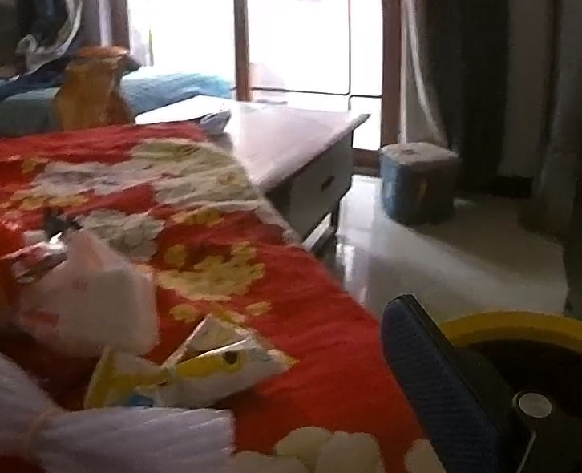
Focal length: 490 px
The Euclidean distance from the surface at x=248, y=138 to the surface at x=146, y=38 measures 5.7 ft.
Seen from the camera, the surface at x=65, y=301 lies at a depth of 0.8 ft.
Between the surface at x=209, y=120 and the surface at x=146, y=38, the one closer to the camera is the surface at x=209, y=120.
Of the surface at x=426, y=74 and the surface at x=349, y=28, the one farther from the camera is the surface at x=349, y=28.
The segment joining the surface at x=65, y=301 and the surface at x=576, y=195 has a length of 4.3 ft.
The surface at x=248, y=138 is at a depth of 4.5 ft.
